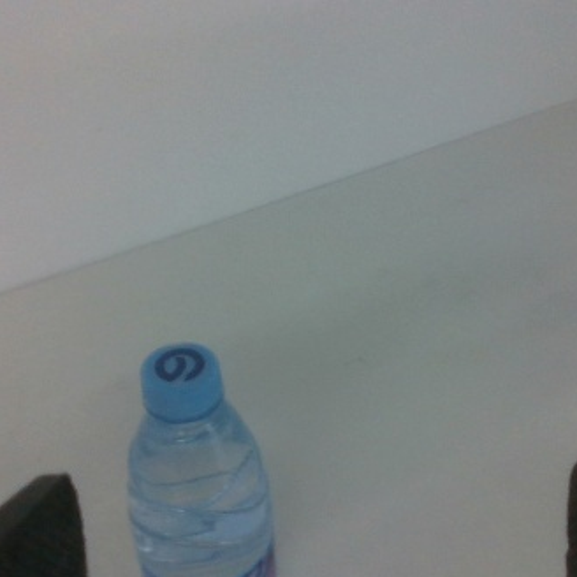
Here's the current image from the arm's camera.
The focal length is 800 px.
How far is the bottle from the closed-fingertip point along each camera axis (x right, y down, z forward)? Report x, y, z in inches, measured from the fingertips.
=> [-1.9, 1.9, 8.1]
